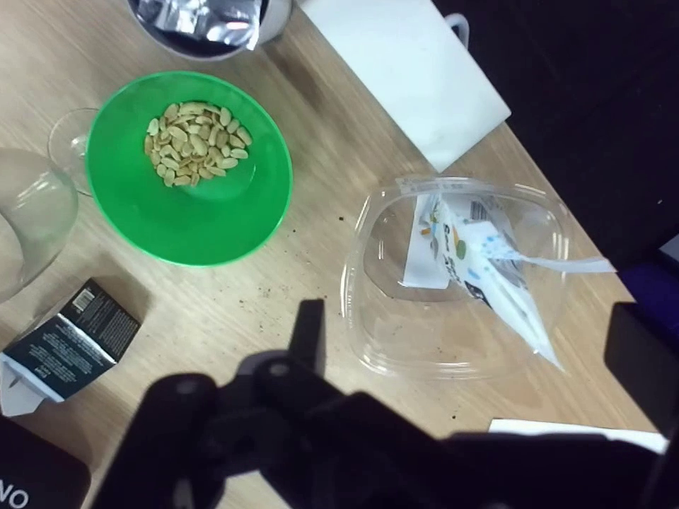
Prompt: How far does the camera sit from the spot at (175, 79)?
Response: 40.0 cm

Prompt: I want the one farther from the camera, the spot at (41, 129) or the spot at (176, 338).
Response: the spot at (176, 338)

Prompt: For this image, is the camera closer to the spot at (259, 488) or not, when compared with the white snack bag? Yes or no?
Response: no

